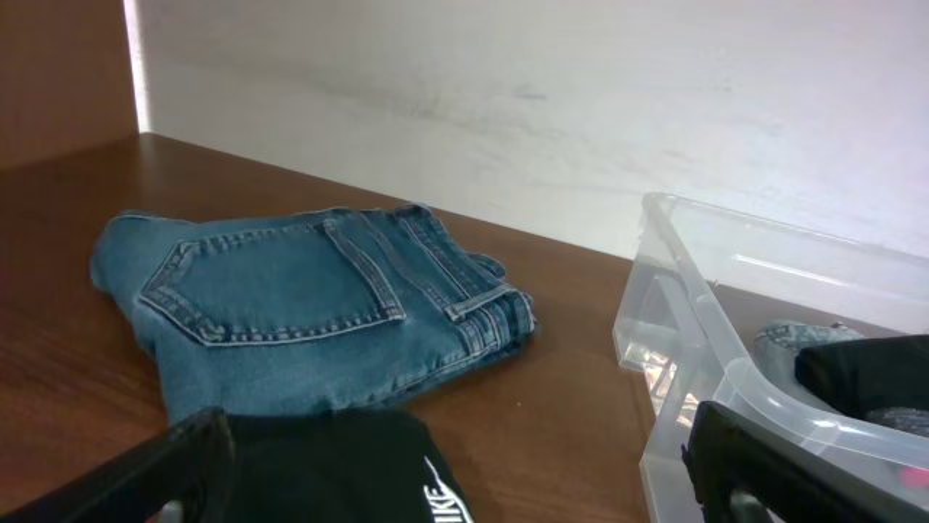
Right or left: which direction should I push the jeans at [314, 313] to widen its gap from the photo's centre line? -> left
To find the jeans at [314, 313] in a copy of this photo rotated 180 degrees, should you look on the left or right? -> right
